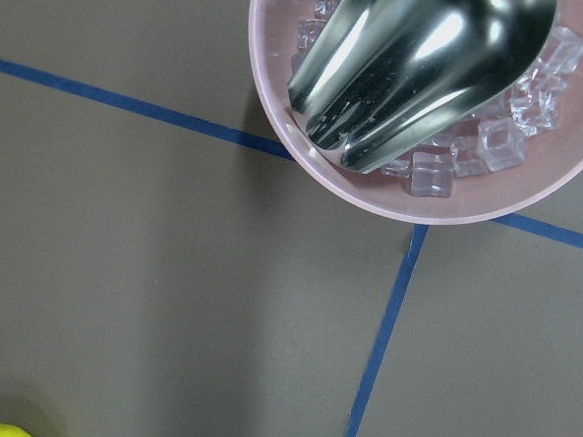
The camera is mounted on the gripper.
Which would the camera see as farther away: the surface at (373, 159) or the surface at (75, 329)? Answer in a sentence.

Depth comparison of the surface at (373, 159) and the surface at (75, 329): the farther is the surface at (75, 329).

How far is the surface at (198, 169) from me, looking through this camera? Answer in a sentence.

In this image, the depth of the surface at (198, 169) is roughly 342 millimetres.

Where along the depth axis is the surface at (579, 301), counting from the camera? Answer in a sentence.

The surface at (579, 301) appears at a camera distance of 339 millimetres.

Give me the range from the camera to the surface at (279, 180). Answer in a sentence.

Relative to the camera, the surface at (279, 180) sits at a depth of 340 millimetres.

